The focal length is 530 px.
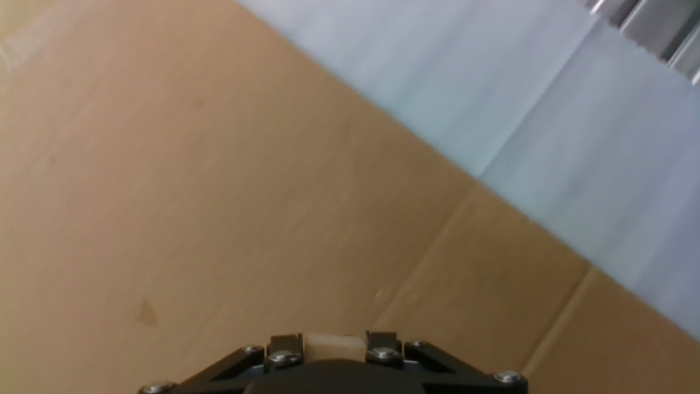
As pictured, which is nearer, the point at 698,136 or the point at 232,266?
the point at 232,266

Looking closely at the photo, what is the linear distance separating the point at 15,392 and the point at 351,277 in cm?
20.7

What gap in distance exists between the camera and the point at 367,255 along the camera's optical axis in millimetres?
325

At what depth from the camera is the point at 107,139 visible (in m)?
0.32

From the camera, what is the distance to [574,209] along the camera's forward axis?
33.7 cm

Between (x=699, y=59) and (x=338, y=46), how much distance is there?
23.5cm

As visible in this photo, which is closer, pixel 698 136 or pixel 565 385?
pixel 565 385

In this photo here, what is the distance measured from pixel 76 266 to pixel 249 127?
0.13 m

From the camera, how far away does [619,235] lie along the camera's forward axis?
337mm

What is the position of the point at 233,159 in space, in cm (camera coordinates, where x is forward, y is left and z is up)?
(32.5, 7.1, 2.3)

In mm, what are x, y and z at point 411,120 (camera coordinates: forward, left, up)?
(337, -39, 48)

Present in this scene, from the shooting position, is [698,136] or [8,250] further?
[698,136]

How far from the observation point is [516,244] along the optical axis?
33.0cm

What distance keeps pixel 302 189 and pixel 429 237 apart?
84 mm

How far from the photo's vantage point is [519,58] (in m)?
0.34

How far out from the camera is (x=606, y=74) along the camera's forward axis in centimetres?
34.5

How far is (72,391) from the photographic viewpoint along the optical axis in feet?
1.02

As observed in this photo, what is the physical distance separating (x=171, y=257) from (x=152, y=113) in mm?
89

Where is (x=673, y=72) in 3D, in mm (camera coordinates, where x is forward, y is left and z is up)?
(347, -209, 80)

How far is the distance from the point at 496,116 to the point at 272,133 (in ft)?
0.47

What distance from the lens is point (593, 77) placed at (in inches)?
13.57
